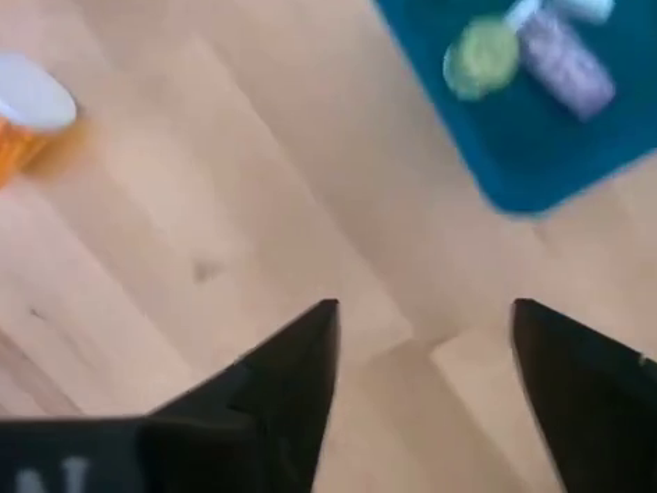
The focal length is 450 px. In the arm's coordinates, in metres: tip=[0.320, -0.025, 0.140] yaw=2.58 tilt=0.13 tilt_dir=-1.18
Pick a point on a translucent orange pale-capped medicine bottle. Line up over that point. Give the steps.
Translucent orange pale-capped medicine bottle: pixel (10, 109)
Going straight down, the gripper lands at: (437, 200)
Offset right in the picture ~ -0.203 m
Offset up in the picture ~ 0.051 m
Picture right, in the arm's axes = (cos(yaw), sin(yaw)) = (cos(2.58), sin(2.58)) = (-0.846, 0.533)
Picture up, in the arm's axes = (-sin(yaw), cos(yaw)) = (-0.533, -0.846)
Move = offset right * picture right + offset up * picture up = -0.203 * (-0.846, 0.533) + 0.051 * (-0.533, -0.846) = (0.145, -0.151) m
Target = tip + move = (0.320, -0.025) + (0.145, -0.151) = (0.465, -0.176) m
Distance to move = sqrt(0.145**2 + (-0.151)**2) = 0.209 m
Lined up before the move (within 0.02 m)? 0.209 >= 0.02, so no
